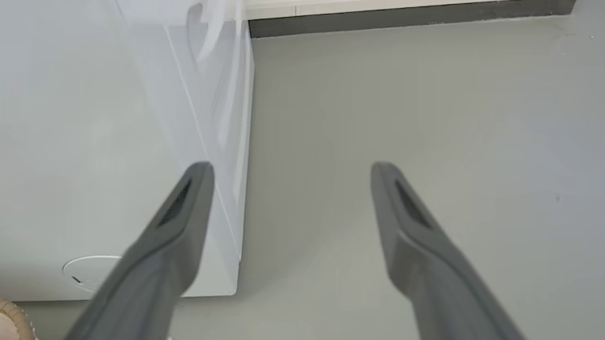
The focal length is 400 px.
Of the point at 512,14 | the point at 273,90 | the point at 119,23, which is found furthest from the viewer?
the point at 512,14

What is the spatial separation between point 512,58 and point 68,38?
31.60 inches

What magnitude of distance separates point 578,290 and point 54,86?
57.1 centimetres

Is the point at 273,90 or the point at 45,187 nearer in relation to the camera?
the point at 45,187

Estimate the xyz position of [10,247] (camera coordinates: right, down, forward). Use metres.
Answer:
(-0.272, 0.072, 0.363)

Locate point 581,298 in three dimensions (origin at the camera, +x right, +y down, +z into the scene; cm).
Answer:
(32.6, 15.0, 48.0)

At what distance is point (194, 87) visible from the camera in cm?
33.2

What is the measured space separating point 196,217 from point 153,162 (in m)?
0.206

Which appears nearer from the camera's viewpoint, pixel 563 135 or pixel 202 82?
pixel 202 82

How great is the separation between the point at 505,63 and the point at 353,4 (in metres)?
0.322

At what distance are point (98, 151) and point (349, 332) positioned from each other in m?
0.339

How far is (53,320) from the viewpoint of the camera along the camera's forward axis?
0.478 metres

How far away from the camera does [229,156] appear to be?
478 millimetres

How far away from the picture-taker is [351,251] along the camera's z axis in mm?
534

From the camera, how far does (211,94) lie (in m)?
0.399

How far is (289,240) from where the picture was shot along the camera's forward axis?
55.2 centimetres

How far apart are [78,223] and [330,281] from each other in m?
0.298

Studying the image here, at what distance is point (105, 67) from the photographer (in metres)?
0.216

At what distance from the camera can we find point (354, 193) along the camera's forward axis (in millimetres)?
596

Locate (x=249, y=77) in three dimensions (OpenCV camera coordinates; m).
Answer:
(-0.098, -0.173, 0.734)

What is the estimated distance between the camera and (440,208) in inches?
22.43

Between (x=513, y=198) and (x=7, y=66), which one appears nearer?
(x=7, y=66)

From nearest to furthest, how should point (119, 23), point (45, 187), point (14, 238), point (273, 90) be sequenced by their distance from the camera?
point (119, 23)
point (45, 187)
point (14, 238)
point (273, 90)
